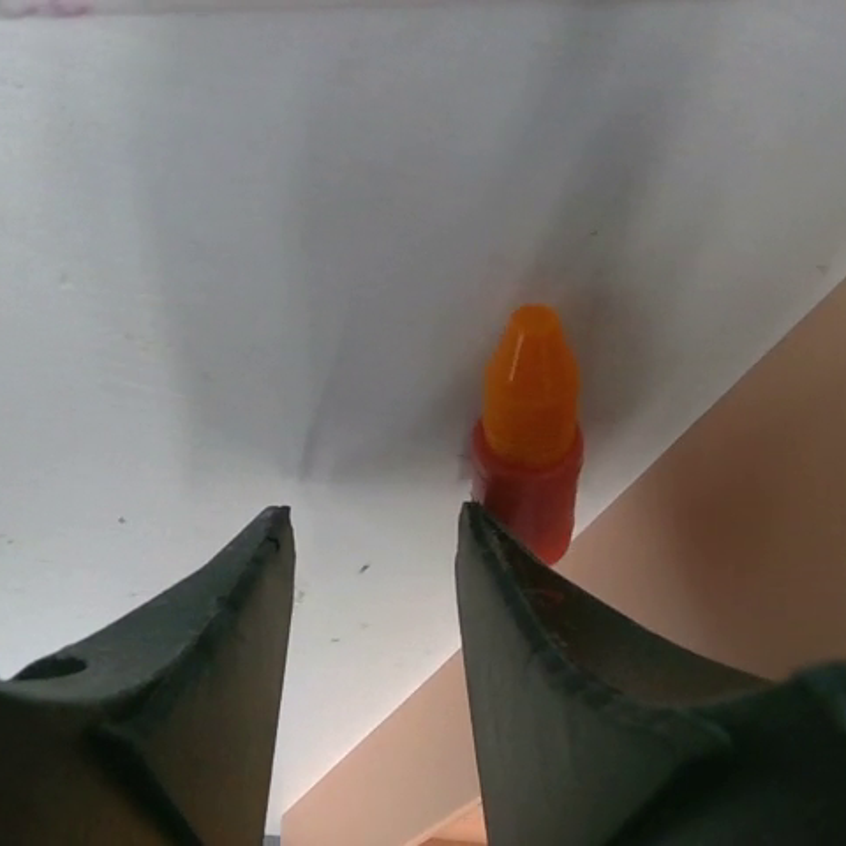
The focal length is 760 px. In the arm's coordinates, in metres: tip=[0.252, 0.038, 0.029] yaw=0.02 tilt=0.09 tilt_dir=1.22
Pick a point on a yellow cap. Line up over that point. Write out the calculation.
Yellow cap: at (531, 379)
Going straight down, the gripper lands at: (372, 461)
Gap right in the picture ≈ 0.028 m
Gap up in the picture ≈ 0.030 m
Picture right, in the arm's axes = (cos(yaw), sin(yaw)) = (cos(0.02), sin(0.02)) = (1.000, 0.020)
Picture up, in the arm's axes = (-sin(yaw), cos(yaw)) = (-0.020, 1.000)
Move = gap right × picture right + gap up × picture up = 0.028 × (1.000, 0.020) + 0.030 × (-0.020, 1.000) = (0.027, 0.031) m
New position = tip + move = (0.252, 0.038) + (0.027, 0.031) = (0.279, 0.069) m
Length of the move = √(0.027² + 0.031²) = 0.041 m
Already lined up (within 0.02 m)? 0.041 ≥ 0.02, so no
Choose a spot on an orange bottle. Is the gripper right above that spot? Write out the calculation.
Orange bottle: at (526, 432)
Going straight down, the gripper lands at: (372, 461)
Gap right in the picture ≈ 0.028 m
Gap up in the picture ≈ 0.020 m
Picture right, in the arm's axes = (cos(yaw), sin(yaw)) = (cos(0.02), sin(0.02)) = (1.000, 0.020)
Picture up, in the arm's axes = (-sin(yaw), cos(yaw)) = (-0.020, 1.000)
Move = gap right × picture right + gap up × picture up = 0.028 × (1.000, 0.020) + 0.020 × (-0.020, 1.000) = (0.028, 0.021) m
New position = tip + move = (0.252, 0.038) + (0.028, 0.021) = (0.280, 0.059) m
Length of the move = √(0.028² + 0.021²) = 0.035 m
Lined up (within 0.02 m)? 0.035 ≥ 0.02, so no
